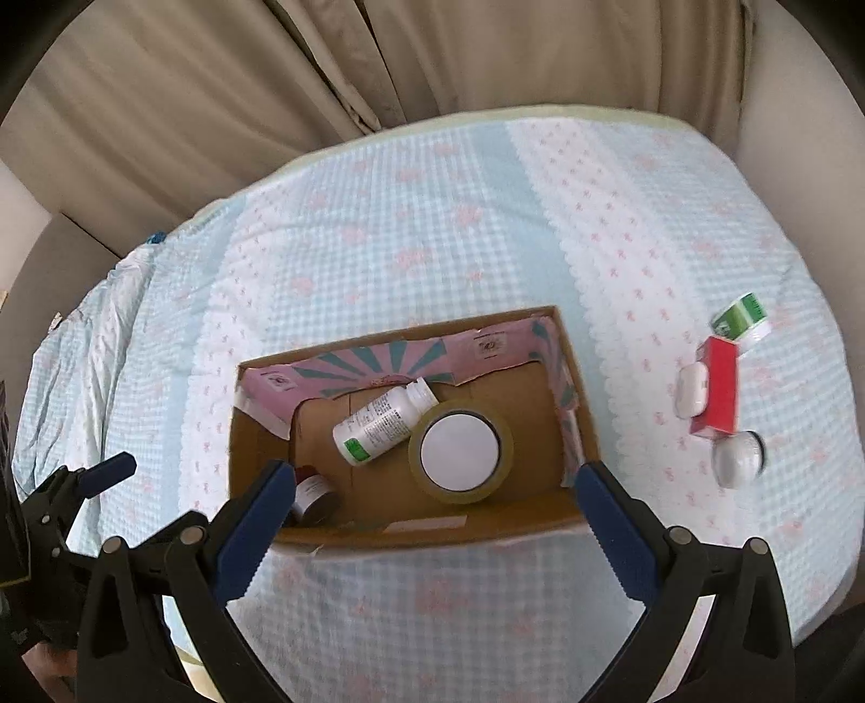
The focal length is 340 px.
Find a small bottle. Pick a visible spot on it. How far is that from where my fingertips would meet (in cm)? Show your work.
Where the fingertips would meet: at (432, 457), depth ≈ 12.9 cm
Small bottle: at (383, 423), depth ≈ 31.1 cm
Forward = object depth − fingertip depth = 31.1 − 12.9 = 18.2 cm
Right of the fingertips ≈ -4.5 cm
Down from the fingertips ≈ 1.9 cm
Distance = √(forward² + right² + down²) = √(18.2² + (-4.5)² + 1.9²) = 18.8 cm
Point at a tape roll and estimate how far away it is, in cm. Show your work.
Position in the image: (460, 445)
Edges: (408, 452), (513, 452)
Size in pixels = 513 − 408 = 105 px
Real size ≈ 9.4 cm
Depth = focal length × real size / size in pixels = 340 × 9.4 / 105 = 30.4 cm
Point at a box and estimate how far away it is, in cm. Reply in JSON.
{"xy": [385, 509], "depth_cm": 31.1}
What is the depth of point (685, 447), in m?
0.26
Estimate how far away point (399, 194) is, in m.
0.49
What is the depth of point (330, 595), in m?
0.28
